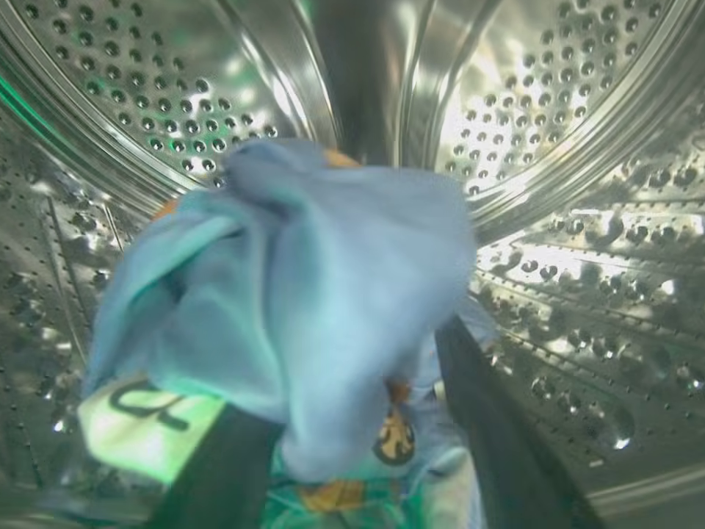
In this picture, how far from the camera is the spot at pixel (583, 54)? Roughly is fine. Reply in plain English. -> Estimated at 26 centimetres.
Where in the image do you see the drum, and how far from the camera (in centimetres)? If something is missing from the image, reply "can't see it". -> (646, 279), 22 centimetres
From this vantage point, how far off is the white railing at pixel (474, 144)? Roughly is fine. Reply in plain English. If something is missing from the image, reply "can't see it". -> can't see it
